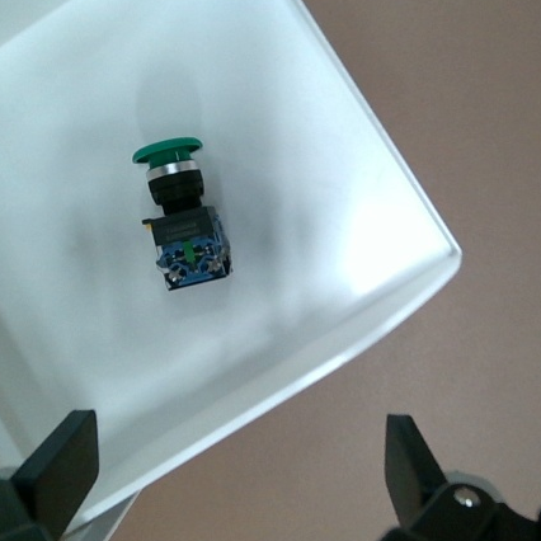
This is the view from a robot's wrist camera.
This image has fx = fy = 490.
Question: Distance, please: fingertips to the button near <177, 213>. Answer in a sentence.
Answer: It's 13.7 cm.

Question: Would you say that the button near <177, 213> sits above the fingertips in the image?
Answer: Yes.

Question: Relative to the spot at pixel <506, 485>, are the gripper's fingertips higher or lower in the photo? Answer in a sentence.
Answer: In the photo, the gripper's fingertips appear higher than the spot at pixel <506, 485>.

